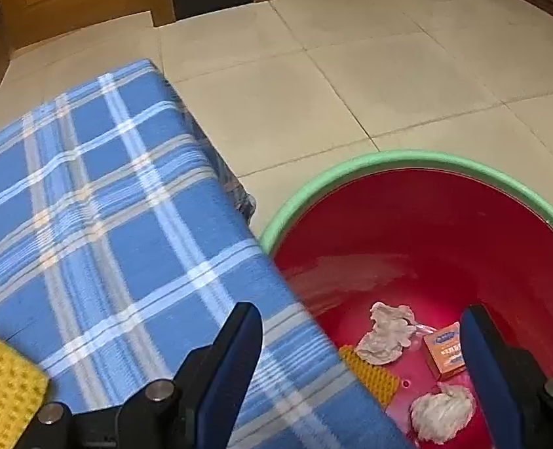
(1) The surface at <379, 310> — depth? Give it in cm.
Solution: 43.4 cm
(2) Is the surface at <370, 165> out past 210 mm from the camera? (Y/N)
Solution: Y
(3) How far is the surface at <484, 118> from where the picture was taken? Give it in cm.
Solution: 106.9 cm
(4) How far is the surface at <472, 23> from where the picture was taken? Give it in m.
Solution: 1.431 m
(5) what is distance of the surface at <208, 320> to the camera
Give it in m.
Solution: 0.201 m
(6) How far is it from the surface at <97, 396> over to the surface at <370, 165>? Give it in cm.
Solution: 22.9 cm
